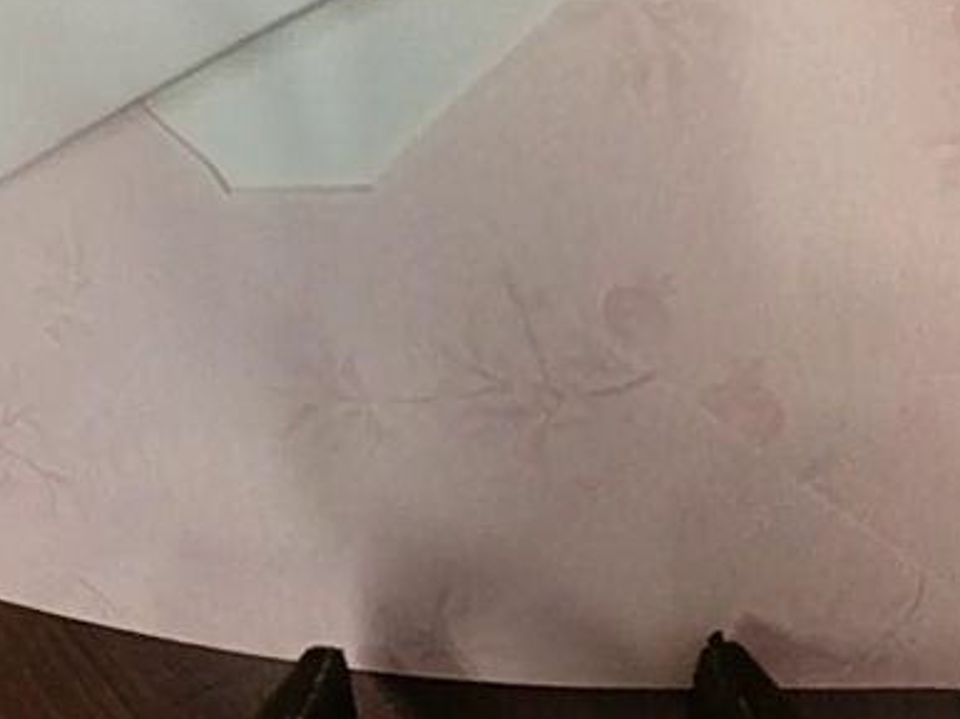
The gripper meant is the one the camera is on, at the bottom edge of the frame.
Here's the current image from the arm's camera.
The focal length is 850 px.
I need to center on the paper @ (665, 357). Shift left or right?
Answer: Right
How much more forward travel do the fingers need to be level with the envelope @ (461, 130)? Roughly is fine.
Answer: 2 cm
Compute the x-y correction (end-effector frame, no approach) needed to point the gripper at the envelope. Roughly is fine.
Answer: Left 1 cm, then up 6 cm
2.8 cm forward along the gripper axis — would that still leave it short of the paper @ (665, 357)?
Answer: No
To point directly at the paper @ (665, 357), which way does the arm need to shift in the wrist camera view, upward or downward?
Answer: Up
